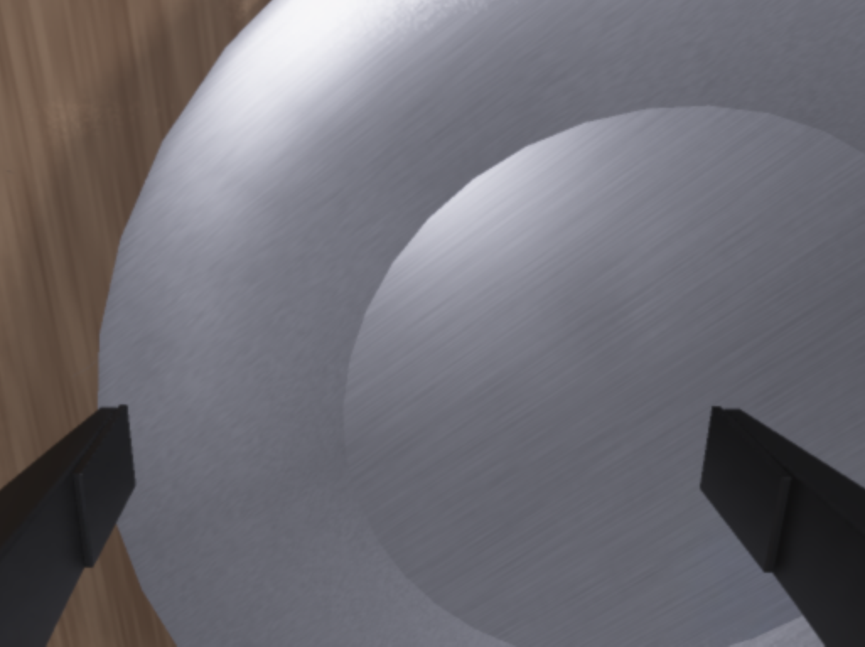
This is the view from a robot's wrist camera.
(1) Which side would I find the plate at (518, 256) on relative to my fingers, left or right?
Solution: right
(2) Is the surface at (61, 32) right of the gripper or left of it?
Solution: left
(3) whats the distance to the surface at (0, 54) from the gripper fingers
Roughly is fine.
Solution: 12 centimetres
(4) In the camera's picture, would you move the gripper up or down to point at the surface at (61, 32)?
Solution: up
(5) How much more forward travel do the fingers need to be level with the plate? Roughly is fine.
Solution: 3 centimetres
(6) In its own camera frame, must the tool tip rise or drop to point straight at the plate?
Solution: up
(7) How far does the arm still need to advance before the fingertips are even with the surface at (61, 32)? Roughly is fine.
Solution: 3 centimetres
